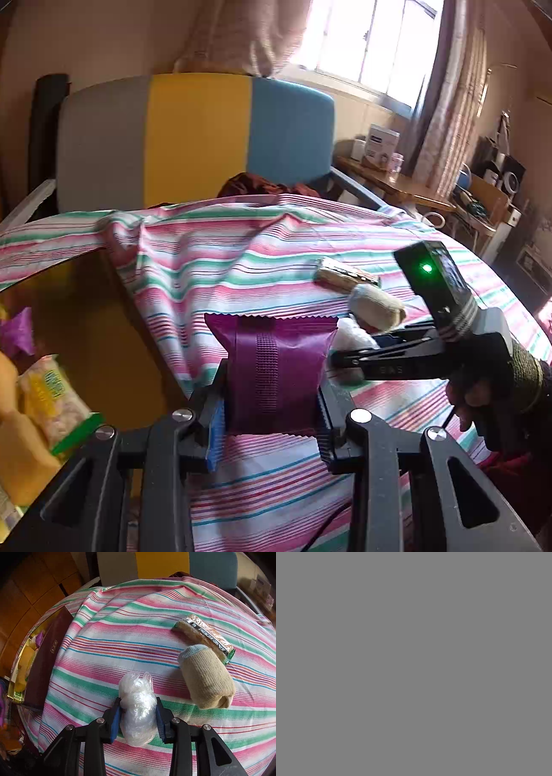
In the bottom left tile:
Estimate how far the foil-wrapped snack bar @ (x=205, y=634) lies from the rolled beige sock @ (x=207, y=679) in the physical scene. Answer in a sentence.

The foil-wrapped snack bar @ (x=205, y=634) lies at a distance from the rolled beige sock @ (x=207, y=679) of about 3.4 in.

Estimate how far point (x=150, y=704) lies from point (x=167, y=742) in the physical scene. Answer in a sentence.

Point (x=150, y=704) lies at a distance from point (x=167, y=742) of about 1.5 in.

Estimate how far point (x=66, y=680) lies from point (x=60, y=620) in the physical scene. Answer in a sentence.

Point (x=66, y=680) lies at a distance from point (x=60, y=620) of about 6.7 in.

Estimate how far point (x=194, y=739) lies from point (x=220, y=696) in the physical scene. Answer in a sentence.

Point (x=194, y=739) lies at a distance from point (x=220, y=696) of about 1.8 in.

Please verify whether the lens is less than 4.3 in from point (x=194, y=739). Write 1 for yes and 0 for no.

1

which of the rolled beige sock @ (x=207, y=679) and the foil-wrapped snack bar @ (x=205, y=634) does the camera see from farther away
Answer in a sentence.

Looking at the rolled beige sock @ (x=207, y=679) and the foil-wrapped snack bar @ (x=205, y=634), the one further back is the foil-wrapped snack bar.

